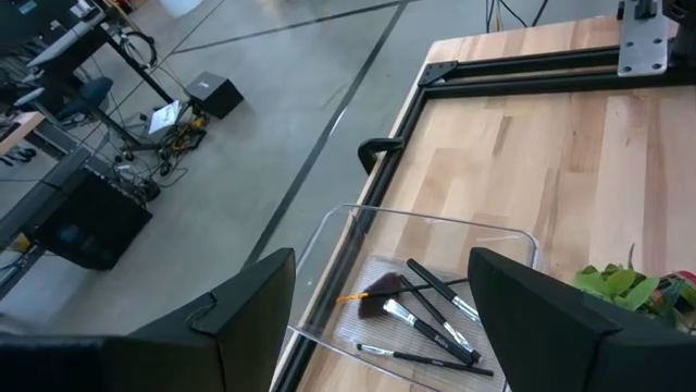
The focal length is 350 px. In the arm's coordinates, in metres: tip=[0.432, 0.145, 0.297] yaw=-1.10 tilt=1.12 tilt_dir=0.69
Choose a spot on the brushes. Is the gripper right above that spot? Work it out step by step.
Brushes: pixel (427, 330)
Where the gripper would land: below the picture
Offset right in the picture ≈ -0.055 m
Offset up in the picture ≈ 0.090 m
Picture right, in the arm's axes = (cos(yaw), sin(yaw)) = (cos(-1.10), sin(-1.10)) = (0.454, -0.891)
Picture up, in the arm's axes = (-sin(yaw), cos(yaw)) = (0.891, 0.454)
Move = offset right × picture right + offset up × picture up = -0.055 × (0.454, -0.891) + 0.090 × (0.891, 0.454) = (0.055, 0.090) m
Target = tip + move = (0.432, 0.145) + (0.055, 0.090) = (0.487, 0.235) m
Distance to move = √(0.055² + 0.090²) = 0.105 m
Lined up (within 0.02 m)? 0.105 ≥ 0.02, so no
